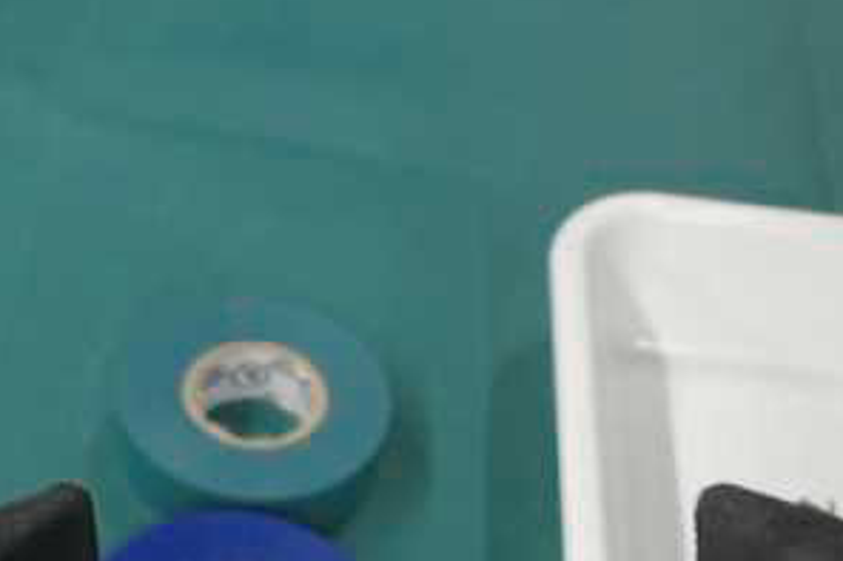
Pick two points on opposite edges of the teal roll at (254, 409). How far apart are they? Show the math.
Real size ≈ 6.8 cm
Edges: (117, 394), (389, 425)
Size in pixels = √((389 - 117)² + (425 - 394)²) = 274 px
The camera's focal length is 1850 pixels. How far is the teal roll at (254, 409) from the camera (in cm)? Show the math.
Depth = focal length × real size / size in pixels = 1850 × 6.8 / 274 = 45.9 cm
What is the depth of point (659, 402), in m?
0.508
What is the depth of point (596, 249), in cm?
48.6
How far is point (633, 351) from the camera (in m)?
0.514
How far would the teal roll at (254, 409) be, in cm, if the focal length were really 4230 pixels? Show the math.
Depth = focal length × real size / size in pixels = 4230 × 6.8 / 274 = 105.0 cm
